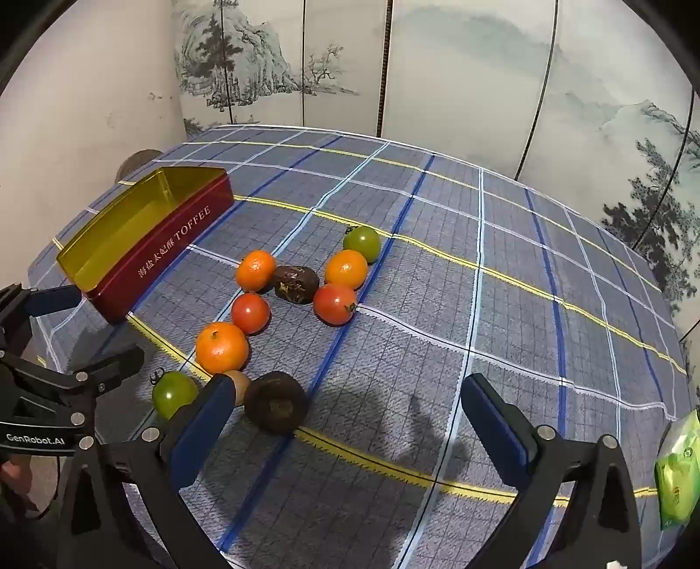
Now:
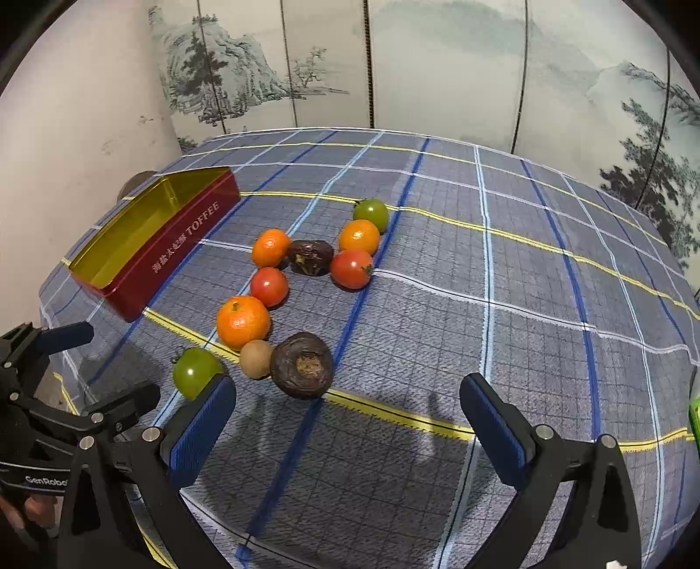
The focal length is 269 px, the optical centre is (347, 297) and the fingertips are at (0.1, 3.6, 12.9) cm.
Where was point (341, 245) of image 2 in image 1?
[327, 276]
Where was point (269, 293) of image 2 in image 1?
[249, 322]
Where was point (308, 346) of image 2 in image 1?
[282, 388]
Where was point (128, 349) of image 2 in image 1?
[110, 352]
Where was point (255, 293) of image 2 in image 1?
[235, 319]
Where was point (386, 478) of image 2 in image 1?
[345, 513]
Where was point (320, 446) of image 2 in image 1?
[287, 479]
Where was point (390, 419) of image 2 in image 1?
[355, 461]
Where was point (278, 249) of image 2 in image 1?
[263, 274]
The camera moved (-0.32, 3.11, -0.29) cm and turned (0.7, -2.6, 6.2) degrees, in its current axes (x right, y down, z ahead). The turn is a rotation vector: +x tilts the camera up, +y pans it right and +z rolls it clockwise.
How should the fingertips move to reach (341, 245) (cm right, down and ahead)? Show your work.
Same point in image 1: (327, 276)
Lens distortion: small
With the camera's turn undone = (327, 276) rotated by (-0.7, 2.6, -6.2) degrees = (337, 281)
Parallax in y = 281 - 245 = 36 px
Pixels from centre = 281 - 297 = -16 px
Depth = (focal length * move down - pixels from centre * move ahead) / parallax = (269 * 3.11 - (-16) * (-0.29)) / 36 = (836.59 - 4.64) / 36 = 831.95 / 36 = 23.1 cm
Right of the camera = (x - centre x) * depth / focal length = (341 - 347) * 23.1 / 269 = -0.5 cm
Down from the camera = (y - centre y) * depth / focal length = (245 - 297) * 23.1 / 269 = -4.5 cm
From the fingertips = (right, down, depth) - fingertips = (-0.5, -4.5, 23.1) - (0.1, 3.6, 12.9) = (-0.6, -8.1, 10.2) cm
Between the fingers? no
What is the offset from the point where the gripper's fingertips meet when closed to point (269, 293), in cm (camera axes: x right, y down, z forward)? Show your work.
Same point in image 1: (249, 322)
Lens distortion: small
With the camera's turn undone = (249, 322) rotated by (-0.7, 2.6, -6.2) degrees = (266, 335)
Parallax in y = 335 - 293 = 42 px
Pixels from centre = 335 - 297 = 38 px
Depth = (focal length * move down - pixels from centre * move ahead) / parallax = (269 * 3.11 - 38 * (-0.29)) / 42 = (836.59 - (-11.02)) / 42 = 847.61 / 42 = 20.2 cm
Right of the camera: about -6.0 cm
Down from the camera: about -0.2 cm
From the fingertips = (right, down, depth) - fingertips = (-6.0, -0.2, 20.2) - (0.1, 3.6, 12.9) = (-6.1, -3.8, 7.3) cm
Between the fingers? no
